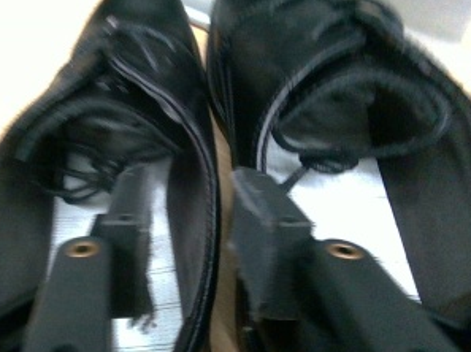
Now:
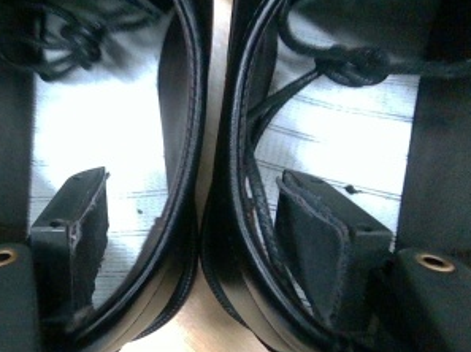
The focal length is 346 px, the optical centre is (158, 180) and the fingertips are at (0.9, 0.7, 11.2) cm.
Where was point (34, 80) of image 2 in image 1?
[54, 204]
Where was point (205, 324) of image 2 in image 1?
out of view
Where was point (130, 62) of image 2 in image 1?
[143, 188]
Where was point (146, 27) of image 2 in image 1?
[161, 161]
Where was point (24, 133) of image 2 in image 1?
[43, 250]
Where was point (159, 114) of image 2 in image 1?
[169, 232]
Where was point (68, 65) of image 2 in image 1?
[93, 190]
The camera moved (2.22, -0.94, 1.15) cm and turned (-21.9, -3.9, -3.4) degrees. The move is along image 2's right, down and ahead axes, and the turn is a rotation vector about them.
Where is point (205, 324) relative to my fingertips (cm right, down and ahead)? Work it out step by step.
Match in image 1: out of view, so can't triangulate
Depth by eye ≈ 16.1 cm
Right of the camera = (x - centre x) × depth / focal length = (205 - 158) × 16.1 / 346 = 2.2 cm
Down from the camera = (y - centre y) × depth / focal length = (324 - 180) × 16.1 / 346 = 6.7 cm
From the fingertips = (right, down, depth) - fingertips = (2.2, 6.7, 16.1) - (0.9, 0.7, 11.2) = (1.3, 6.0, 4.9) cm
Between the fingers? no
